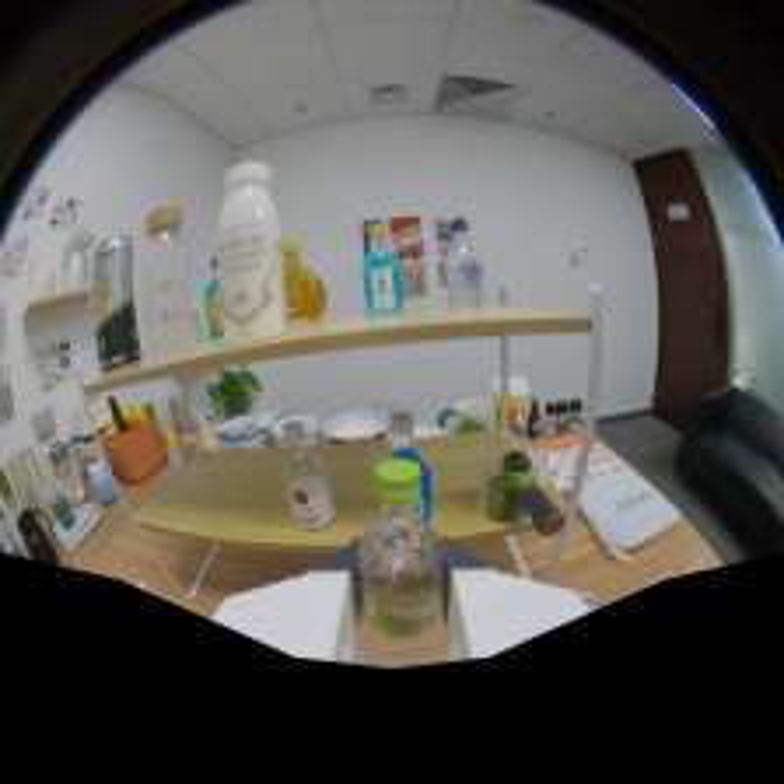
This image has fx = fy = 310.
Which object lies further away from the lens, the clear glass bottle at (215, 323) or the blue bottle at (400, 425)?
The clear glass bottle
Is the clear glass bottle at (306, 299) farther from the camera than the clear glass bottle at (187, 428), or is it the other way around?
The clear glass bottle at (187, 428)
